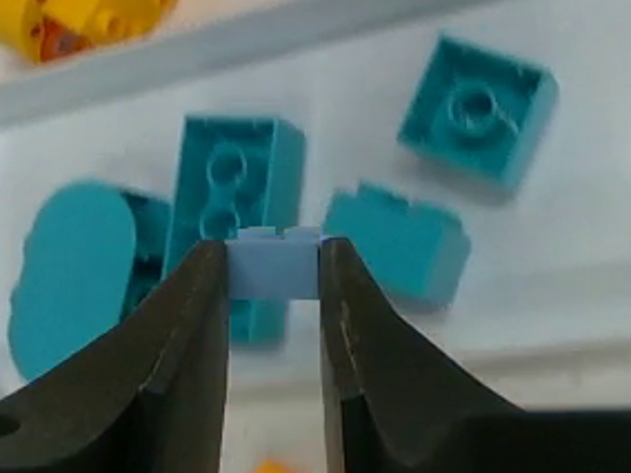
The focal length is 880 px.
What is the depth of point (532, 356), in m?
0.234
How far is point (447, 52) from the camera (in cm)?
23.4
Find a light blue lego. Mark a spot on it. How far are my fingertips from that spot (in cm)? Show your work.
Where the fingertips would meet: pixel (276, 258), depth ≈ 14.9 cm
Light blue lego: pixel (483, 105), depth ≈ 23.2 cm
Ahead = object depth - fingertip depth = 23.2 - 14.9 = 8.3 cm
Right of the fingertips ≈ 5.2 cm
Down from the fingertips ≈ -2.9 cm
Straight-line distance = sqrt(ahead^2 + right^2 + down^2) = sqrt(8.3^2 + 5.2^2 + (-2.9)^2) = 10.2 cm
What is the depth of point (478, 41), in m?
0.253
